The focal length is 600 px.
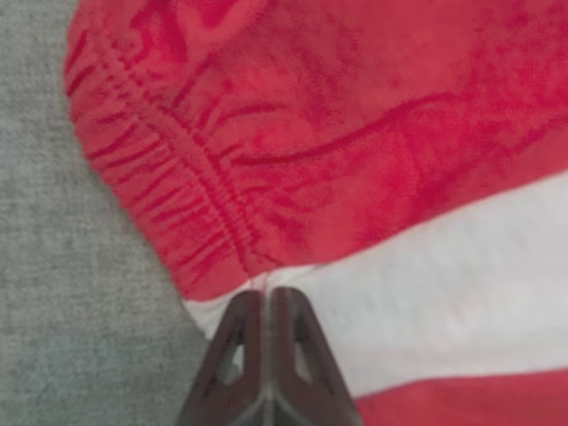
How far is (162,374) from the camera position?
105 mm

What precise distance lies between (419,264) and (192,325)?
0.044 meters

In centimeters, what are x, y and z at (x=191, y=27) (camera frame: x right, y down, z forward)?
(-1.7, -3.4, 11.2)

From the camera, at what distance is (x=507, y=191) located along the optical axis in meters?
0.119

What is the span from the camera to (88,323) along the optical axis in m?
0.103

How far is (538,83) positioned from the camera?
0.407 ft

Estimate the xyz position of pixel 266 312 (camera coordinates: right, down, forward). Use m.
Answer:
(-0.003, 0.017, 0.100)

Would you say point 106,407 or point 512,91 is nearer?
point 106,407

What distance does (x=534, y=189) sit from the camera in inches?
4.69

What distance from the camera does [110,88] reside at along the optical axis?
0.108m

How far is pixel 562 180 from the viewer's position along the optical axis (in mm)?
120

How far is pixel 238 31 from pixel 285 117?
1.8 centimetres

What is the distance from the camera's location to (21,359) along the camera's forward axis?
0.100m

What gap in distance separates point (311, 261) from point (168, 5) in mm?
54

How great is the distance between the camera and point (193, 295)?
0.351ft

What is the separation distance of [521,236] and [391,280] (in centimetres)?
2.7

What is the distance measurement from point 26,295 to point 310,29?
0.070 m

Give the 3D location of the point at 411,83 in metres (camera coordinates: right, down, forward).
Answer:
(0.024, -0.024, 0.118)

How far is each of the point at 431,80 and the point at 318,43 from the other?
0.92 inches
